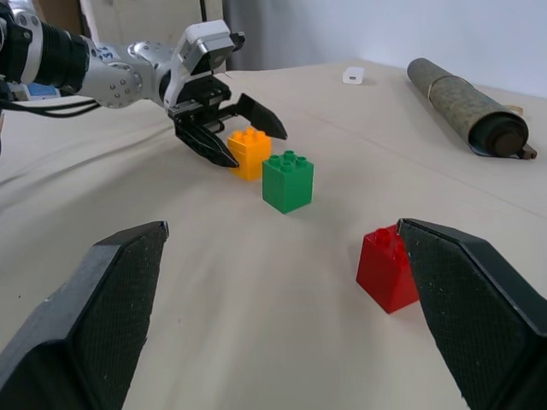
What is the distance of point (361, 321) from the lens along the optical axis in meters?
0.19

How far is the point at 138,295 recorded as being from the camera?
0.261 ft

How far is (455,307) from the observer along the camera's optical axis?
0.07m

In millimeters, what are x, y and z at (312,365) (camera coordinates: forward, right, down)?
(171, 22, 83)

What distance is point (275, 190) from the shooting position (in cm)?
28.7

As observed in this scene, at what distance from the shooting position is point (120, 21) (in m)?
1.05

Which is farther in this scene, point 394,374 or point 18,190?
point 18,190

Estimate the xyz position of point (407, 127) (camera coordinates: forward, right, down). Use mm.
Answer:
(460, 190, -103)

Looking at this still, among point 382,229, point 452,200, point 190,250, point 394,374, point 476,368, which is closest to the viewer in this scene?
point 476,368

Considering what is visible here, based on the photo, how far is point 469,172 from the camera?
1.134ft

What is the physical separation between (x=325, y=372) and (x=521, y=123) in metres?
0.35

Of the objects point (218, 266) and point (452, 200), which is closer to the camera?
point (218, 266)

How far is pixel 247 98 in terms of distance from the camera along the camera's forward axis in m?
0.38

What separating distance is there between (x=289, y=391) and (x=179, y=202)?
191 mm

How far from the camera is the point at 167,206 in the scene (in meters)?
0.30

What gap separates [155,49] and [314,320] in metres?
0.33

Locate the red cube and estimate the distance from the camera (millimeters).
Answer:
(390,266), 187 millimeters

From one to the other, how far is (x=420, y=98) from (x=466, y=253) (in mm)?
581
